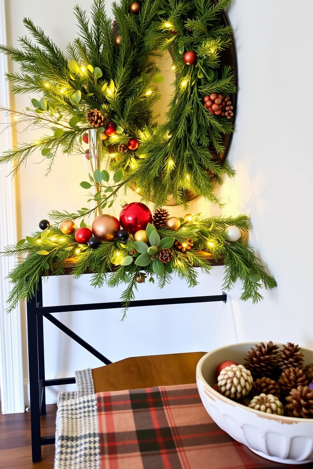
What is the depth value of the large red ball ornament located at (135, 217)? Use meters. approximately 1.782 meters
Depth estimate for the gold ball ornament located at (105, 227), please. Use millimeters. approximately 1763 millimeters
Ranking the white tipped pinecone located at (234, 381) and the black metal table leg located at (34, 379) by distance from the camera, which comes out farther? the black metal table leg
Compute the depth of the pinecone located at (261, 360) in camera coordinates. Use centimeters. approximately 126.1 centimeters
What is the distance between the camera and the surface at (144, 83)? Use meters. approximately 1.965 meters
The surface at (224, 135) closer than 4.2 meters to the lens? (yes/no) yes
